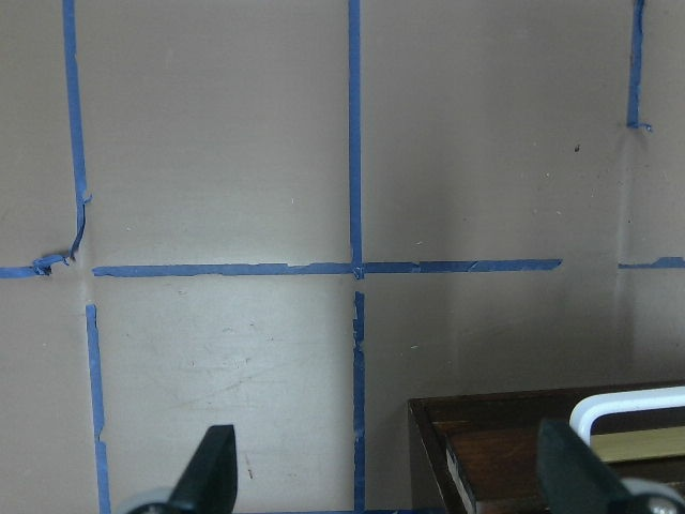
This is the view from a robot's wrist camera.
If I'm looking through this camera, how far away is the point at (554, 142)? Report lengths in mm.
About 437 millimeters from the camera.
How far is the point at (606, 459) from me, looking through this camera? Report lengths in mm.
It's 339 millimeters away.
Does the camera see the point at (221, 470) from a shorter distance than the point at (189, 36)? Answer yes or no.
yes
